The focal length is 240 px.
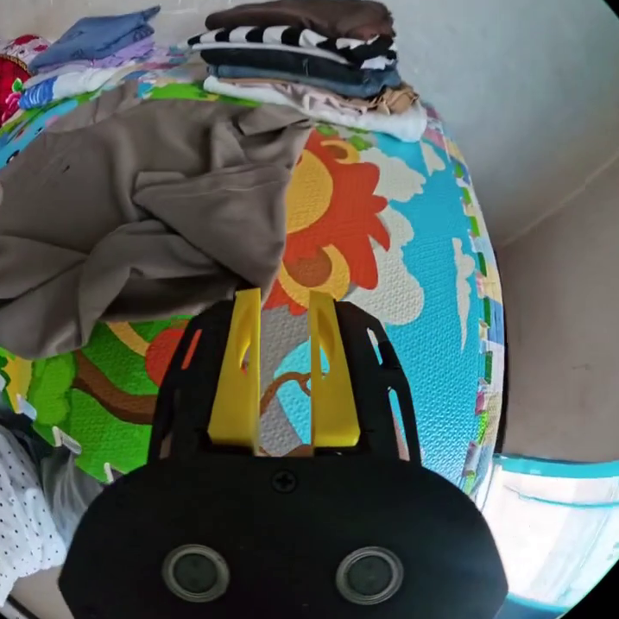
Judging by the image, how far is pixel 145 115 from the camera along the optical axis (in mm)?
281

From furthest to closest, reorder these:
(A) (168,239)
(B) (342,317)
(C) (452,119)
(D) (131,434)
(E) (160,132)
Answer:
(C) (452,119) → (E) (160,132) → (A) (168,239) → (D) (131,434) → (B) (342,317)

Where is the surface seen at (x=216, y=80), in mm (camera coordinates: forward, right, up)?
(321, -171, 444)

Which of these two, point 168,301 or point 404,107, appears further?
point 404,107

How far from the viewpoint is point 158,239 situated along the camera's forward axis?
0.211 metres

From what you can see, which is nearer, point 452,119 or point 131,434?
point 131,434

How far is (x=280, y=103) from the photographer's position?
34.4 cm

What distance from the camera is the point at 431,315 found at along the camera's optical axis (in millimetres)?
267

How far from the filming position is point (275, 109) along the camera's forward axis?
0.317m

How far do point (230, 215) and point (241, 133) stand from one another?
183mm

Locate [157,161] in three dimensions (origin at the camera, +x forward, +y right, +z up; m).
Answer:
(0.254, -0.206, 0.203)

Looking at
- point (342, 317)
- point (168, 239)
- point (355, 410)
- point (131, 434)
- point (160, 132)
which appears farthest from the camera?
point (160, 132)

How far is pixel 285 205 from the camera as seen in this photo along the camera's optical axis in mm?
259

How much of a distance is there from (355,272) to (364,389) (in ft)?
0.665

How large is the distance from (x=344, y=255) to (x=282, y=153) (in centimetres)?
17.7

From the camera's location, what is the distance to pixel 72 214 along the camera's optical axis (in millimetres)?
206

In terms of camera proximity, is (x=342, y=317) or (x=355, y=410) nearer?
(x=355, y=410)

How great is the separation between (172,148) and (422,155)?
43.4 cm

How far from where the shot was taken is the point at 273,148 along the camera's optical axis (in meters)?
0.296

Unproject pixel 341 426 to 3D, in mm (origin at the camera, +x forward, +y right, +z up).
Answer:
(65, 9, -33)

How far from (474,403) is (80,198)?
572 millimetres

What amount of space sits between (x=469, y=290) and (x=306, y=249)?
226 millimetres

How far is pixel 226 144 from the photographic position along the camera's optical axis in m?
0.282
